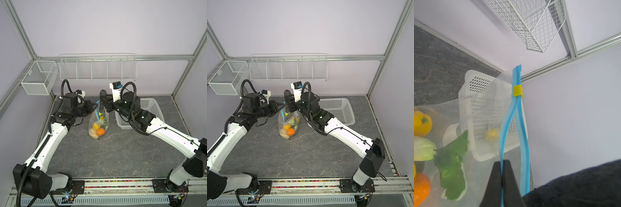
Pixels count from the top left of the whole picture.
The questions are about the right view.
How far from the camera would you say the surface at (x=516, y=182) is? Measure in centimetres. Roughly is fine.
7 cm.
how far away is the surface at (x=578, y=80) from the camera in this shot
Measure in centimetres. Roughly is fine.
77 cm.
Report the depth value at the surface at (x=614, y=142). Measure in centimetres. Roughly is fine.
67 cm.
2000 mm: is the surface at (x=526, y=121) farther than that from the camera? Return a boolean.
False
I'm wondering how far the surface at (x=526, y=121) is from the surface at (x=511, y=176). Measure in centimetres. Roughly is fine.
83 cm.
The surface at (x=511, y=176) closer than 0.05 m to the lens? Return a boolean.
False
